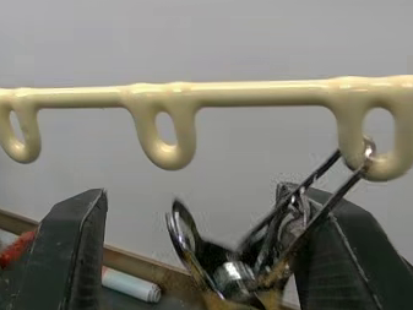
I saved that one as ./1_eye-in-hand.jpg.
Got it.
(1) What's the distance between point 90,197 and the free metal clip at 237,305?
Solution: 37 millimetres.
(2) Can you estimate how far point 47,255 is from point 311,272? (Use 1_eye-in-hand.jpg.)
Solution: 46 millimetres.
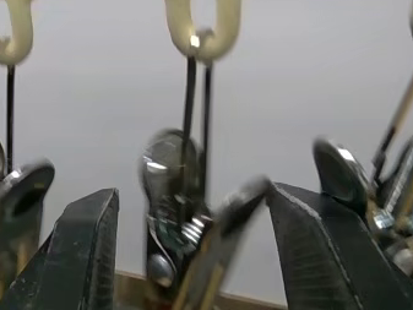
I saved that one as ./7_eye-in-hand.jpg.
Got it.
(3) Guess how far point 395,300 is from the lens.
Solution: 68 millimetres.
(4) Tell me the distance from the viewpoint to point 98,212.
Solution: 85 millimetres.
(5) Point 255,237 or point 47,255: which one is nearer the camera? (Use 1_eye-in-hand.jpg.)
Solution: Point 47,255.
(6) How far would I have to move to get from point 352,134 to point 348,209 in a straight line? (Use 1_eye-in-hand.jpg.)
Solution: 16 millimetres.
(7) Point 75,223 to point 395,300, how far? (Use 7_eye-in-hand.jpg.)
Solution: 50 millimetres.
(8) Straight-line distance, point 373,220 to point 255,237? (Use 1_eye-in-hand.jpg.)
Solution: 24 millimetres.
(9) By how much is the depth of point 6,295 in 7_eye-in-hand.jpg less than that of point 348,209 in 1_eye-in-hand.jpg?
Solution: 21 millimetres.
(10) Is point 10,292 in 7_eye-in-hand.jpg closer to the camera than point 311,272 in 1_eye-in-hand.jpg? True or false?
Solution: True.
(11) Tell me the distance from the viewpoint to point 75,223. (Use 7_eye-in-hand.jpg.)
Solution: 80 millimetres.
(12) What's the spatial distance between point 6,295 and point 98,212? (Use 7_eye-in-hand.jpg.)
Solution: 23 millimetres.
